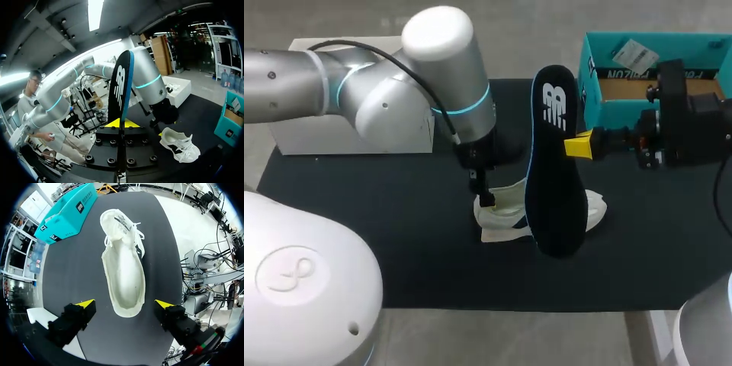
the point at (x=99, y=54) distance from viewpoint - 4.2 m.
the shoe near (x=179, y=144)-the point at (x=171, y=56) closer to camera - The shoe near (x=179, y=144).
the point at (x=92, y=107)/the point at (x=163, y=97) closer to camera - The point at (x=163, y=97).
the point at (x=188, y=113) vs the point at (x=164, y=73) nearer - The point at (x=188, y=113).
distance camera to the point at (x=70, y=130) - 1.9 m.
